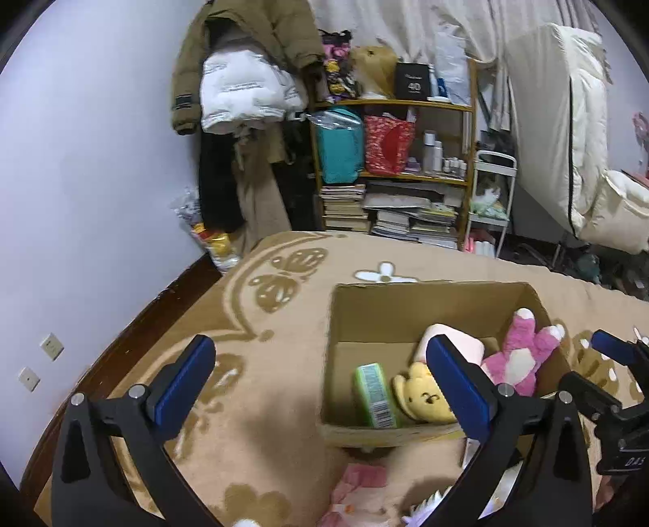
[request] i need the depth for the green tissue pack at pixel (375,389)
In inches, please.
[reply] 8.4 inches.
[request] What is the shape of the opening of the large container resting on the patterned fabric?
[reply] Roughly rectangular
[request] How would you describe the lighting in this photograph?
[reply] Fairly bright and even
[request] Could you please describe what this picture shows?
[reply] Dark gripper arms with blue pads reach over a bed-like surface with a tan floral cover, on which an open cardboard box holds soft toys and other items, with hanging coats and a cluttered shelf behind.
